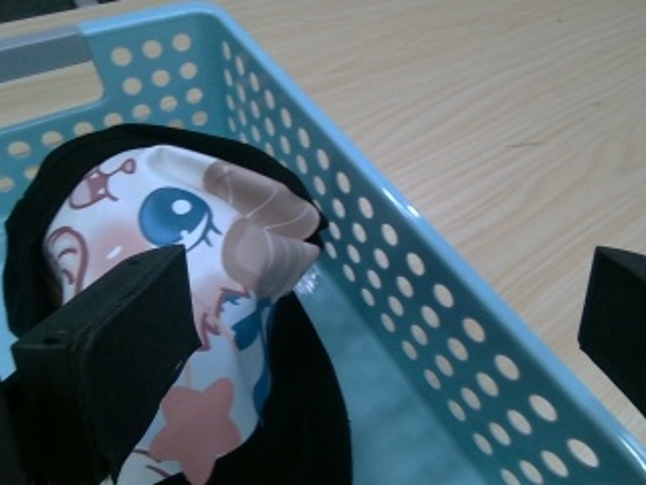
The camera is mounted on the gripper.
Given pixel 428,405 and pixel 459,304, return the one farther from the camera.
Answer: Pixel 428,405.
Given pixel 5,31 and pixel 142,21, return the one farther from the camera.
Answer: Pixel 5,31.
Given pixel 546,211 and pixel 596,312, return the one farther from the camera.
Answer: Pixel 546,211.
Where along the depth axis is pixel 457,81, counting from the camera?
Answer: 34.3cm.
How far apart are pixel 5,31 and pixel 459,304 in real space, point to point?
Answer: 39.8cm.
